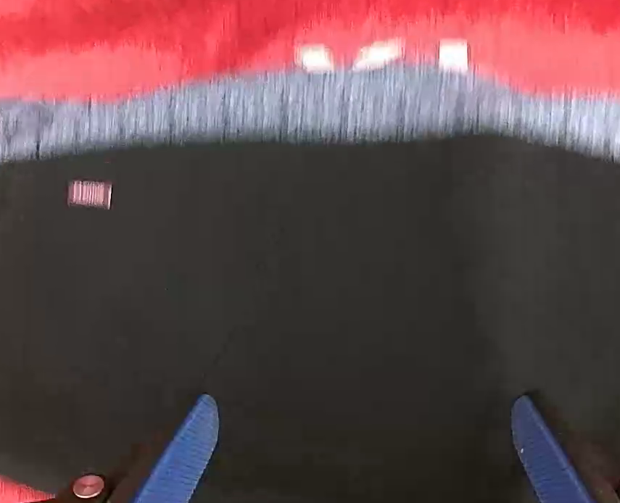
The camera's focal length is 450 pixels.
Can you tell how far the black pants at column 397, row 301 is from the camera (inches)? Answer: I'd estimate 6.3 inches.
From this vantage point, how far off is the small label at column 89, row 196 (inches)? Answer: It's about 7.5 inches away.
In terms of distance from the camera, does the spot at column 525, row 116 exceed the spot at column 566, row 333? Answer: Yes
what is distance between the small label at column 89, row 196 and the spot at column 566, row 333
Answer in inches. Answer: Just about 8.4 inches.
What's the z-distance of the spot at column 530, row 40 from the camera (inches)? Answer: It's 8.7 inches away.
What is the true 3D distance from the black pants at column 397, row 301 to the spot at column 209, row 84 (inches)? Answer: I'd say 5.1 inches.
How far off is the spot at column 426, row 243 from whoever took this picture (inches)? Answer: Estimated at 6.6 inches.
